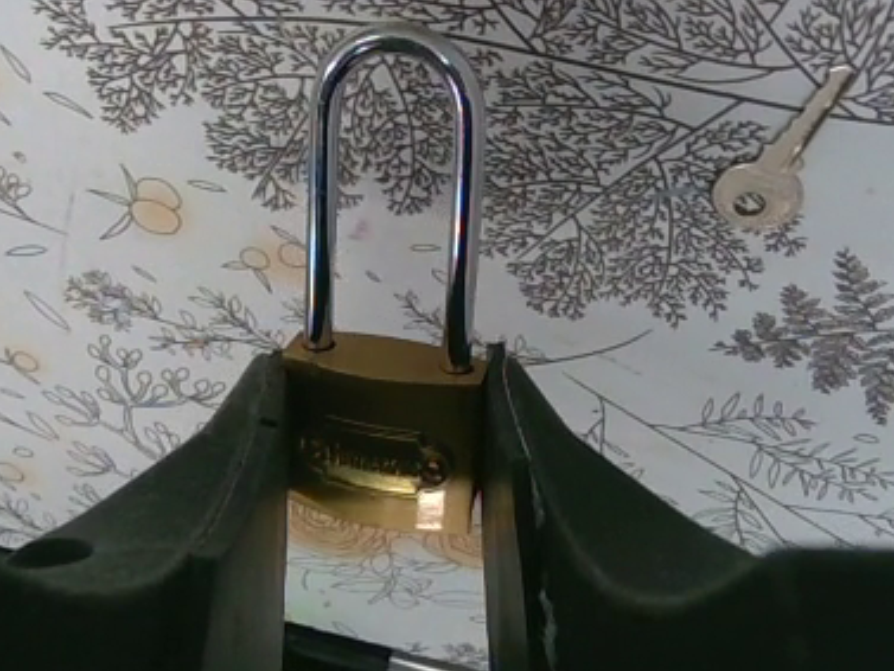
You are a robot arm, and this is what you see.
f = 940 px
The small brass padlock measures 2.4 cm across.
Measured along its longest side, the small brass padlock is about 7.0 cm.
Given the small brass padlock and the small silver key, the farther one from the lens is the small silver key.
